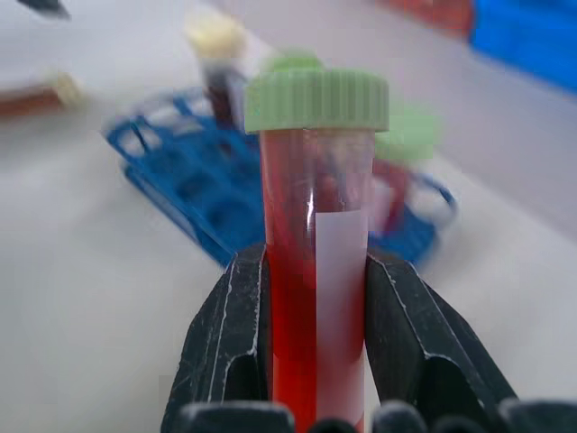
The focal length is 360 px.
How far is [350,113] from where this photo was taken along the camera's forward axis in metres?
0.07

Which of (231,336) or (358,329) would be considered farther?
(358,329)

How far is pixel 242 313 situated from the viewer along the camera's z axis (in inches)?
2.52

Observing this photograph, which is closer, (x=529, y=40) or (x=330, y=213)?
(x=330, y=213)

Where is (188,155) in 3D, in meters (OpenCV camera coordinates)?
(-0.071, -0.045, 0.264)

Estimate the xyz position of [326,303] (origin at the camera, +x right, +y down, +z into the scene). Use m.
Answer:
(0.010, 0.020, 0.082)

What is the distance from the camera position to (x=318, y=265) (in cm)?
7.9

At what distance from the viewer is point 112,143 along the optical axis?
273 mm

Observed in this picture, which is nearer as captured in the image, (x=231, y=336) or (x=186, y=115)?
(x=231, y=336)

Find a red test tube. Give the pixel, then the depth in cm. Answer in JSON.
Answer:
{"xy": [313, 298], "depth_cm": 8.1}

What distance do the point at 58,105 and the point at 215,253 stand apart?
0.24 metres

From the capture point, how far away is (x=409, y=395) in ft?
0.20

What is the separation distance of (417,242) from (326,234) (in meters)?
0.17

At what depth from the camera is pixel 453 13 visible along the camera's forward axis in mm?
408

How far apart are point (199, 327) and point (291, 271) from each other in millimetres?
26

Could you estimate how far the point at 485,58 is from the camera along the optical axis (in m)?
0.39

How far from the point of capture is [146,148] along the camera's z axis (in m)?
0.28
